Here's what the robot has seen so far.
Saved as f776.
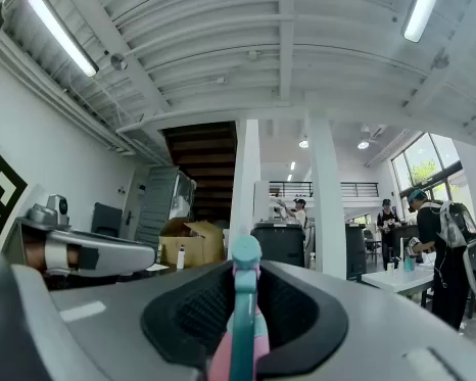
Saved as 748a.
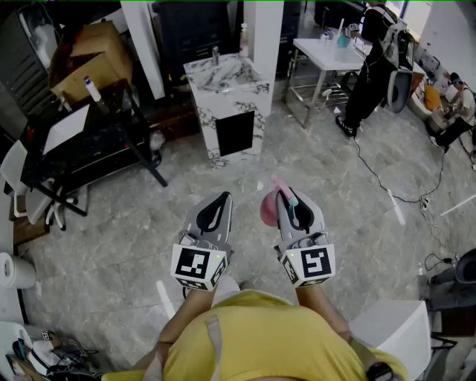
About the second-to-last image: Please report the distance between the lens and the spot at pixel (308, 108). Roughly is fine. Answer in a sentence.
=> Along the camera's viewing axis, the spot at pixel (308, 108) is 1.5 meters out.
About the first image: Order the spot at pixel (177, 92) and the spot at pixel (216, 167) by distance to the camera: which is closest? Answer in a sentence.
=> Comparing how far the spot at pixel (177, 92) and the spot at pixel (216, 167) are from the camera, the nearer is the spot at pixel (177, 92).
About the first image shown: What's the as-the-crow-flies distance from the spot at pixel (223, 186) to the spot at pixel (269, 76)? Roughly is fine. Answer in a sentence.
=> The direct distance between the spot at pixel (223, 186) and the spot at pixel (269, 76) works out to 1.9 meters.
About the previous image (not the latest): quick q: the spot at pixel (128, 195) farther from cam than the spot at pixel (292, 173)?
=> No.
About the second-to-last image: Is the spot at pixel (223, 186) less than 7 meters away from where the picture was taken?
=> Yes.
